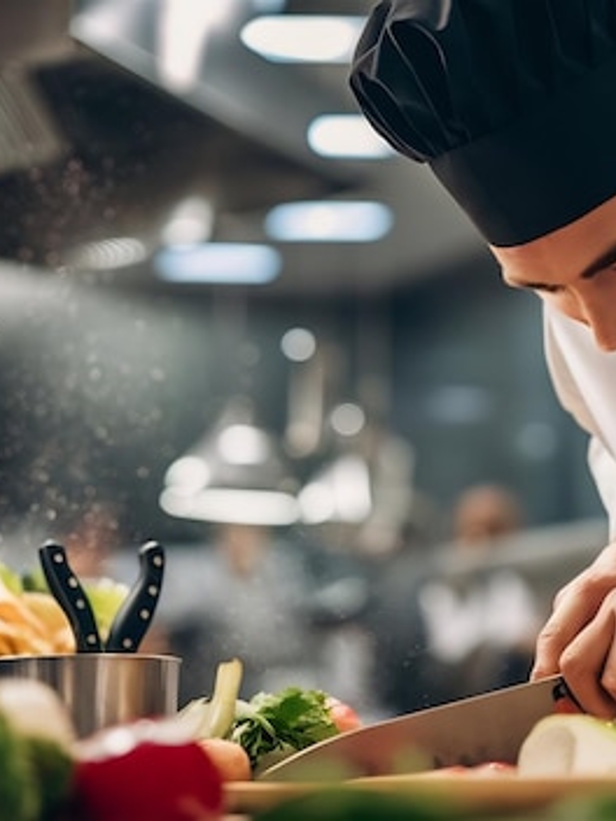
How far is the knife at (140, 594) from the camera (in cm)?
163.4
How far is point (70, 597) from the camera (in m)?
1.606
